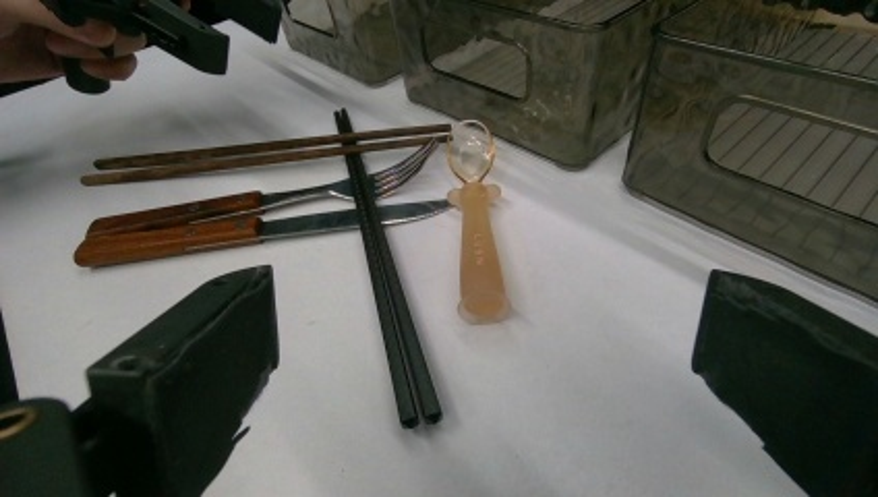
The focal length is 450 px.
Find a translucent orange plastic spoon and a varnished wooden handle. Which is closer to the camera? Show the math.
Translucent orange plastic spoon: pixel (483, 307), depth ≈ 18.1 cm
Varnished wooden handle: pixel (129, 247), depth ≈ 23.5 cm
Comparison: 18.1 < 23.5
Answer: translucent orange plastic spoon
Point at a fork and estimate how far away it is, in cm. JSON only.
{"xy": [253, 201], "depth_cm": 24.9}
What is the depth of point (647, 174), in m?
0.211
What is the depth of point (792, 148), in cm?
23.0
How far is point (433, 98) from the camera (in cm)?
29.9
